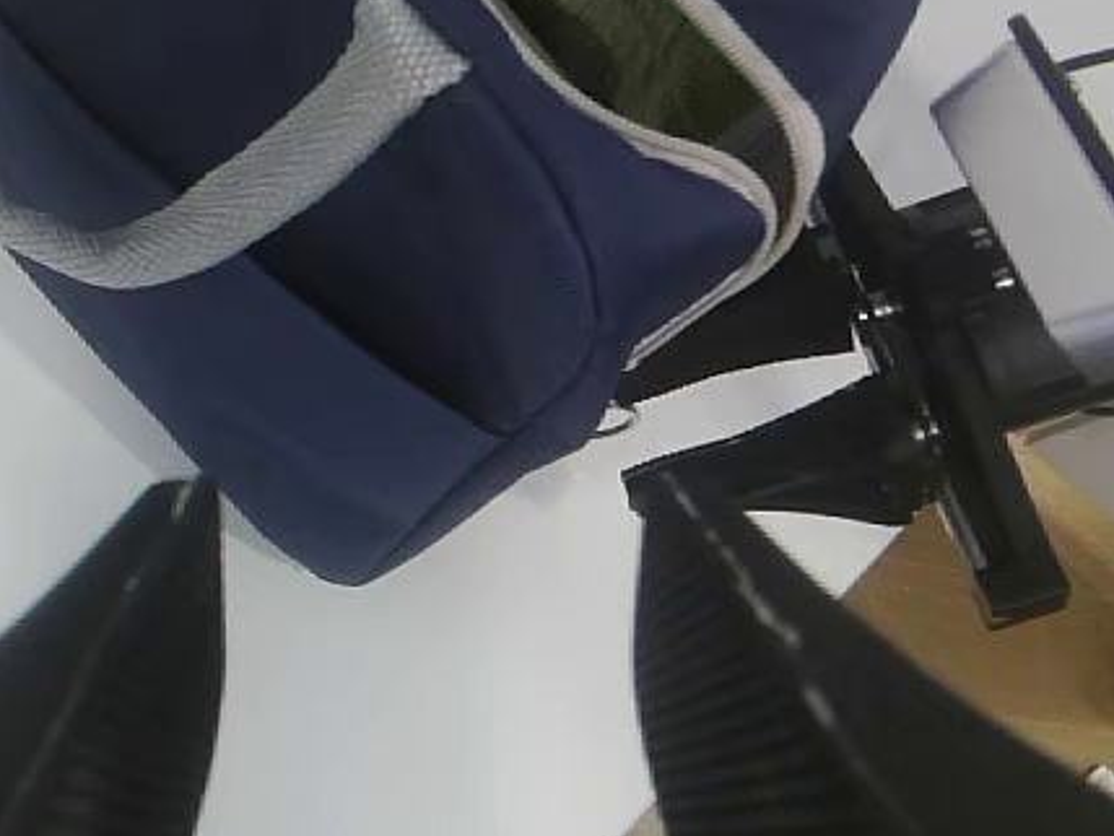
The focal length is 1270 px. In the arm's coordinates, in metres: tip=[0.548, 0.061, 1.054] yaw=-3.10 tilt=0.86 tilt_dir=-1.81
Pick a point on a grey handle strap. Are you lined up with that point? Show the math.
Grey handle strap: pixel (396, 66)
Going straight down, the gripper lands at: (115, 745)
Offset right in the picture ≈ 0.007 m
Offset up in the picture ≈ 0.082 m
Picture right, in the arm's axes = (cos(yaw), sin(yaw)) = (cos(-3.10), sin(-3.10)) = (-0.999, -0.042)
Picture up, in the arm's axes = (-sin(yaw), cos(yaw)) = (0.042, -0.999)
Move = offset right × picture right + offset up × picture up = 0.007 × (-0.999, -0.042) + 0.082 × (0.042, -0.999) = (-0.004, -0.082) m
New position = tip + move = (0.548, 0.061) + (-0.004, -0.082) = (0.544, -0.021) m
Length of the move = √((-0.004)² + (-0.082)²) = 0.082 m
Lined up (within 0.02 m)? 0.082 ≥ 0.02, so no
